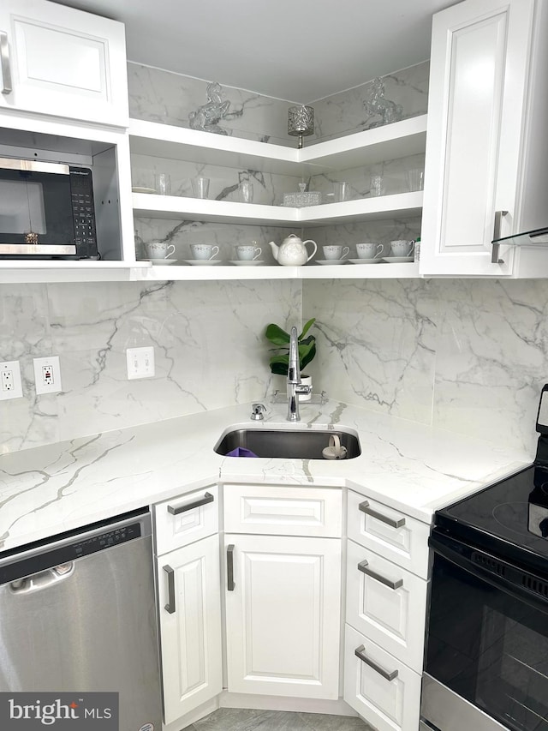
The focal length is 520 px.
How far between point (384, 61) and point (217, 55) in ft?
1.98

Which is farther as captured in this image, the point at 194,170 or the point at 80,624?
the point at 194,170

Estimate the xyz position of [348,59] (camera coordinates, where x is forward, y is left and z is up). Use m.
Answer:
(1.88, -0.27, 1.10)

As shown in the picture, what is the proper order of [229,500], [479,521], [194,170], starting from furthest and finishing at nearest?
[194,170]
[229,500]
[479,521]

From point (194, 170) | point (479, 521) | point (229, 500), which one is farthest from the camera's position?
point (194, 170)

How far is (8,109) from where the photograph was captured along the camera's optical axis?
1.37 m

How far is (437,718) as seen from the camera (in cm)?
147

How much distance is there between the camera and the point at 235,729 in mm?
1813

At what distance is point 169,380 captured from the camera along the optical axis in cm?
219

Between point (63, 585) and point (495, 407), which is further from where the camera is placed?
point (495, 407)

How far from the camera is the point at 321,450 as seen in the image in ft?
7.06

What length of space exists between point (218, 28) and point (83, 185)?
2.18ft

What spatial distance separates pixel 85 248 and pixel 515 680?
63.6 inches

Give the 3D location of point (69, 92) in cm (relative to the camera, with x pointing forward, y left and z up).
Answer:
(146, 57, 76)

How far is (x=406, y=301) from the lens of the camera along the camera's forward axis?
6.95 ft

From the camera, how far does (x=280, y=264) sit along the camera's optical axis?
2.24 meters

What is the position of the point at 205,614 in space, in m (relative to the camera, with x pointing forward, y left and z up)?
(1.70, 0.22, -0.82)

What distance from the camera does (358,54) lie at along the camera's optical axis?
6.02 ft

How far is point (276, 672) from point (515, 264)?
5.03 ft

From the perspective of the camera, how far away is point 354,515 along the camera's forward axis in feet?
5.34

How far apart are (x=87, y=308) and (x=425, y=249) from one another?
47.9 inches

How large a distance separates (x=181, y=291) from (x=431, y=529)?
1347 mm

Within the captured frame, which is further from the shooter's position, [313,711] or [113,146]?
[313,711]
